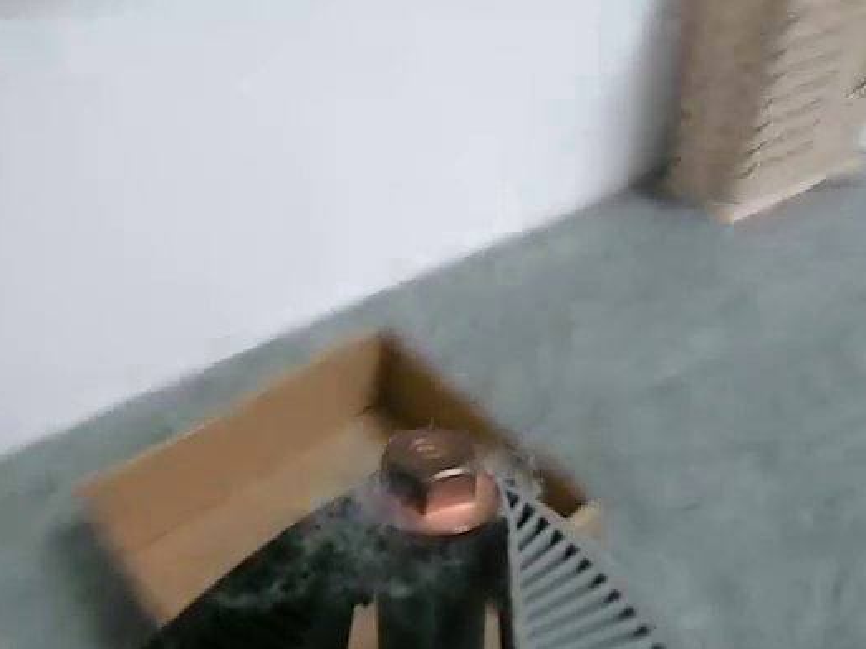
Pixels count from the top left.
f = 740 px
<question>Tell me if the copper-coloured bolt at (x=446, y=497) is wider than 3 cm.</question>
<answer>No</answer>
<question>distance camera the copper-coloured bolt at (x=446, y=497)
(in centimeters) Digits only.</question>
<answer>11</answer>
